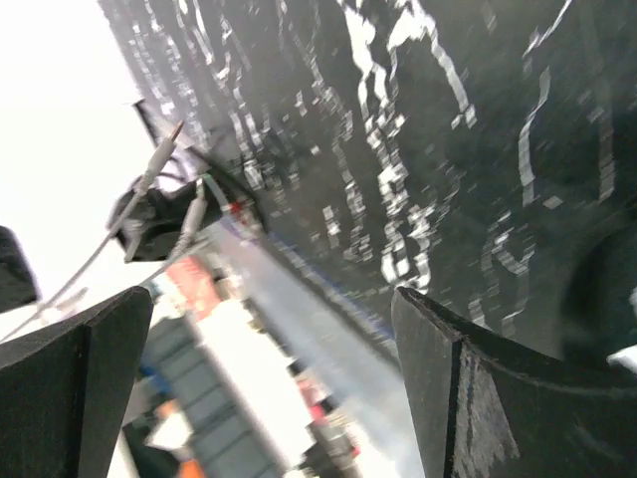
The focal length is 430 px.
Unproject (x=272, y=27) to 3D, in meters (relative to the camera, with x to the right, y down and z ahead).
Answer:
(-0.028, -0.128, 0.260)

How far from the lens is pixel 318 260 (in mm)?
430

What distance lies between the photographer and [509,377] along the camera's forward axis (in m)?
0.074

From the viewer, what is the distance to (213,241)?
922 millimetres

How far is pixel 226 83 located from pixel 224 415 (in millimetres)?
2441

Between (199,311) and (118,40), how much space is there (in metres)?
0.721

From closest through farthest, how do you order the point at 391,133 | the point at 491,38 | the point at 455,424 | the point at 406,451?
the point at 455,424
the point at 491,38
the point at 391,133
the point at 406,451

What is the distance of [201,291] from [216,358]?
5.898 ft

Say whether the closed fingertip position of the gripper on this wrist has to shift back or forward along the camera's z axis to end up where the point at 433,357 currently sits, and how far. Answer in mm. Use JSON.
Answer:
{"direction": "back", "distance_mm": 38}

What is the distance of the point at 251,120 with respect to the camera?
36.7 cm

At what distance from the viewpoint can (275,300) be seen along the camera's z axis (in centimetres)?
72.6

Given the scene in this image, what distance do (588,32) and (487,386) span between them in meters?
0.108

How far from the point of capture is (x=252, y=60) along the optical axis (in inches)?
12.01

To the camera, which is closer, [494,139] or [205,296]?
[494,139]

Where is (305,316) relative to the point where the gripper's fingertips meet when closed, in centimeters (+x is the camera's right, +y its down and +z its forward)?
(-0.3, 8.9, 45.4)

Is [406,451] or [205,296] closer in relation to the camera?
[406,451]

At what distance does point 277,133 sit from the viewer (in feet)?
1.122

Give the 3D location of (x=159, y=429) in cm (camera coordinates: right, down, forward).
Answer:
(-94.2, 113.0, 248.0)

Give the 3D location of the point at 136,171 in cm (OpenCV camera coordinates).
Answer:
(-35.0, -12.9, 81.0)

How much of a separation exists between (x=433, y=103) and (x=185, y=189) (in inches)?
16.27

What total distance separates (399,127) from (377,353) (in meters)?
0.275

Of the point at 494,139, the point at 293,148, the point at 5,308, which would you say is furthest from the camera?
the point at 5,308

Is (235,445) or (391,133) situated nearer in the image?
(391,133)

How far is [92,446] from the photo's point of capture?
101mm

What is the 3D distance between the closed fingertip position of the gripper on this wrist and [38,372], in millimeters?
79

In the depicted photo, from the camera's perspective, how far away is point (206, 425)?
2.445 meters

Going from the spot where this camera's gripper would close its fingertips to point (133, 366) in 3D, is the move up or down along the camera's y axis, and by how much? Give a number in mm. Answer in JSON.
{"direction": "down", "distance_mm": 20}
